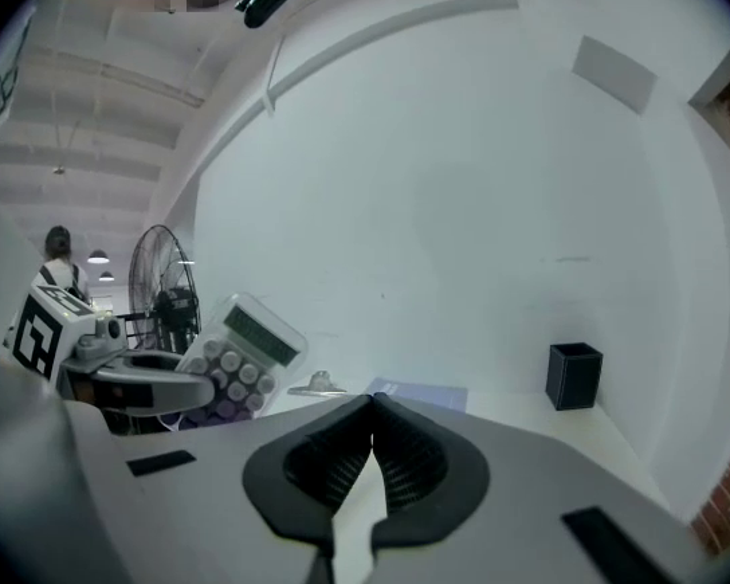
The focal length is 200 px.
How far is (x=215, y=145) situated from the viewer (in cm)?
107.4

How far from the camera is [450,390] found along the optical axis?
455mm

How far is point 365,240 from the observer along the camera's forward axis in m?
0.572

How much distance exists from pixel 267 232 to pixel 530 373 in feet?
3.306

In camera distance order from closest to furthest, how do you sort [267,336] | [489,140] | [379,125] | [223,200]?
[267,336] < [489,140] < [379,125] < [223,200]

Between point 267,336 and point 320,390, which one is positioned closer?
point 267,336

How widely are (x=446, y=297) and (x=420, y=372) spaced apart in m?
0.210

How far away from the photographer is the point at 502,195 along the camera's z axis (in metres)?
0.393

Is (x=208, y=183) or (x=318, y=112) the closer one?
(x=318, y=112)

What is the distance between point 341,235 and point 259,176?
62.6cm

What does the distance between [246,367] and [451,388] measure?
0.474 m

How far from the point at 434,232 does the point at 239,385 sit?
0.489 m

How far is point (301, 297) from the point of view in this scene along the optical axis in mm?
702

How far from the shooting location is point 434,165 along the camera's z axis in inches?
18.48

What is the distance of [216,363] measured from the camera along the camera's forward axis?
15.3 centimetres

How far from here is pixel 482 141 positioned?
1.322ft

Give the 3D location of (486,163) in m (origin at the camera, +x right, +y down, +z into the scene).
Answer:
(0.299, -0.320, 0.404)

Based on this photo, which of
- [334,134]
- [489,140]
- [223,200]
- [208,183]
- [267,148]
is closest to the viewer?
[489,140]

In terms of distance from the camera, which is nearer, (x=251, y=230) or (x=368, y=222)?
(x=368, y=222)

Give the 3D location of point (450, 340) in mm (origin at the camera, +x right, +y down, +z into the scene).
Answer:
(209, 119, 467)

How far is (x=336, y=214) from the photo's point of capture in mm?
622

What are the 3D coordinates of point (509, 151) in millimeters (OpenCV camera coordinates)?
(354, -349, 373)

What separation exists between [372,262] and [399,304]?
139mm
